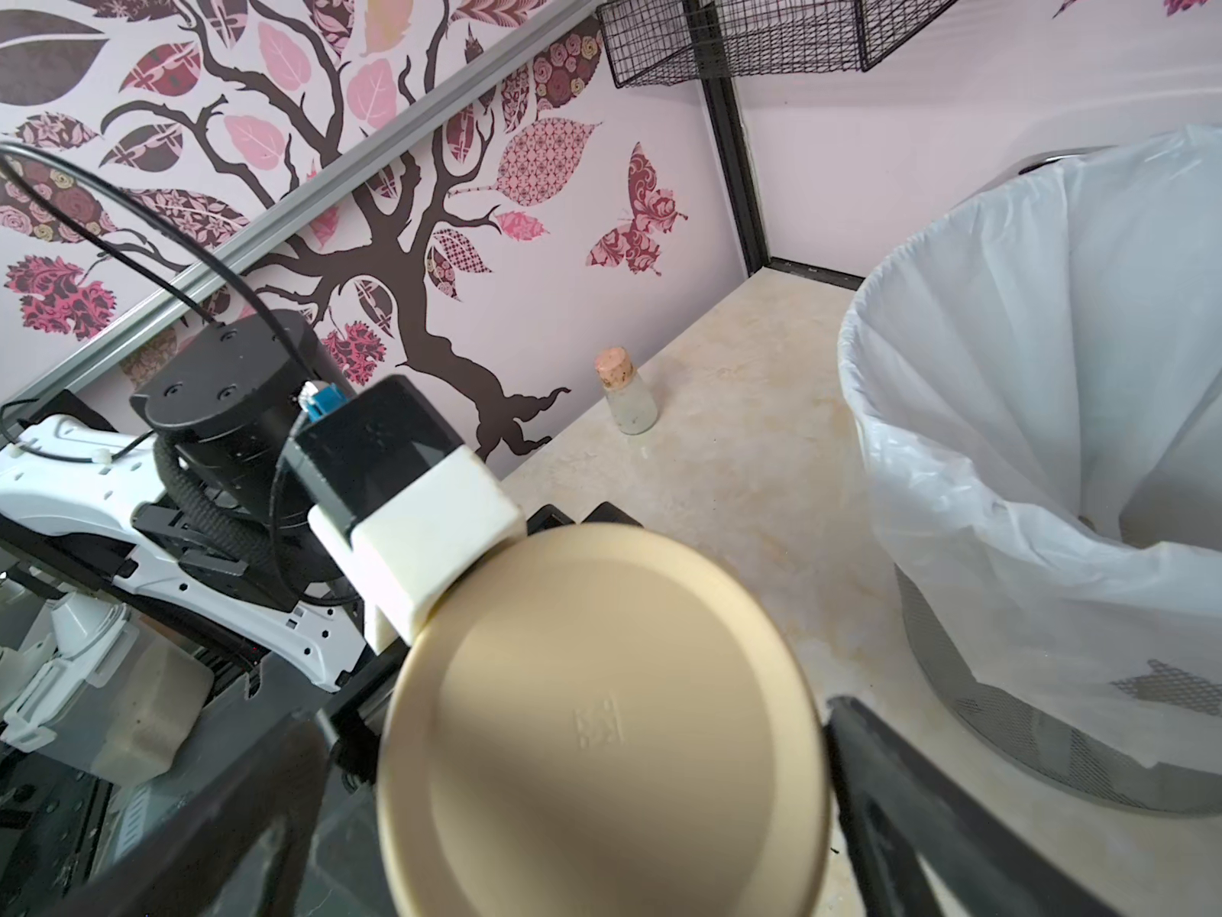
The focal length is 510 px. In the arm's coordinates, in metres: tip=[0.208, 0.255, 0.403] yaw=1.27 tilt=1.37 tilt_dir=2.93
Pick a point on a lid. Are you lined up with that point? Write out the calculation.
Lid: pixel (605, 715)
Where the gripper would land if lowered straight down: (577, 734)
Offset right in the picture ≈ 0.007 m
Offset up in the picture ≈ 0.002 m
Picture right, in the arm's axes = (cos(yaw), sin(yaw)) = (cos(1.27), sin(1.27)) = (0.296, 0.955)
Picture up, in the arm's axes = (-sin(yaw), cos(yaw)) = (-0.955, 0.296)
Move = offset right × picture right + offset up × picture up = 0.007 × (0.296, 0.955) + 0.002 × (-0.955, 0.296) = (0.000, 0.007) m
Target = tip + move = (0.208, 0.255) + (0.000, 0.007) = (0.208, 0.262) m
Length of the move = √(0.000² + 0.007²) = 0.007 m
Lined up (within 0.02 m)? 0.007 < 0.02, so yes
